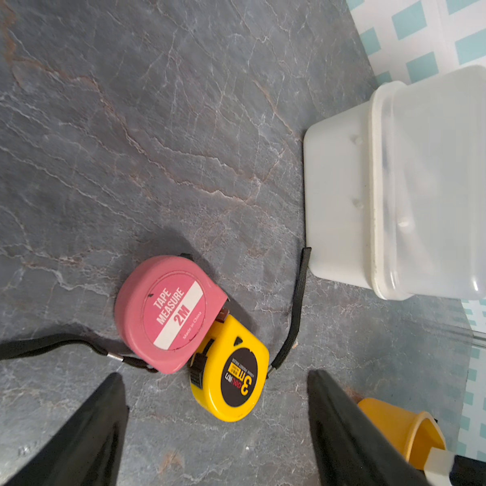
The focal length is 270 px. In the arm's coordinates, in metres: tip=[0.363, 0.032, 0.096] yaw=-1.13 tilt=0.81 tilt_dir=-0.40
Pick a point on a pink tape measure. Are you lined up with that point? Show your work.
Pink tape measure: at (169, 314)
Spot straight below the gripper: (140, 340)
Error right in the image: about 0.017 m
Error up in the image: about 0.010 m
Image right, in the arm's axes = (cos(yaw), sin(yaw)) = (cos(-1.13), sin(-1.13)) = (0.427, -0.904)
Image up, in the arm's axes = (-sin(yaw), cos(yaw)) = (0.904, 0.427)
Move = error right * image right + error up * image up = 0.017 * (0.427, -0.904) + 0.010 * (0.904, 0.427) = (0.016, -0.011) m
Target = tip + move = (0.363, 0.032) + (0.016, -0.011) = (0.379, 0.021) m
Distance to move = sqrt(0.016^2 + (-0.011)^2) = 0.019 m
Lined up (within 0.02 m)? 0.019 < 0.02, so yes
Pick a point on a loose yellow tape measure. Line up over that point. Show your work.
Loose yellow tape measure: at (230, 374)
Spot straight below the gripper: (140, 340)
Error right in the image: about 0.059 m
Error up in the image: about -0.031 m
Image right, in the arm's axes = (cos(yaw), sin(yaw)) = (cos(-1.13), sin(-1.13)) = (0.427, -0.904)
Image up, in the arm's axes = (-sin(yaw), cos(yaw)) = (0.904, 0.427)
Move = error right * image right + error up * image up = 0.059 * (0.427, -0.904) + (-0.031) * (0.904, 0.427) = (-0.003, -0.067) m
Target = tip + move = (0.363, 0.032) + (-0.003, -0.067) = (0.360, -0.035) m
Distance to move = sqrt((-0.003)^2 + (-0.067)^2) = 0.067 m
Lined up to begin with (within 0.02 m)? 0.067 >= 0.02, so no
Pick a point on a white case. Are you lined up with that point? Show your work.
White case: at (411, 181)
Spot straight below the gripper: (140, 340)
Error right in the image: about 0.165 m
Error up in the image: about 0.088 m
Image right, in the arm's axes = (cos(yaw), sin(yaw)) = (cos(-1.13), sin(-1.13)) = (0.427, -0.904)
Image up, in the arm's axes = (-sin(yaw), cos(yaw)) = (0.904, 0.427)
Move = error right * image right + error up * image up = 0.165 * (0.427, -0.904) + 0.088 * (0.904, 0.427) = (0.150, -0.112) m
Target = tip + move = (0.363, 0.032) + (0.150, -0.112) = (0.513, -0.080) m
Distance to move = sqrt(0.150^2 + (-0.112)^2) = 0.187 m
Lined up (within 0.02 m)? 0.187 >= 0.02, so no
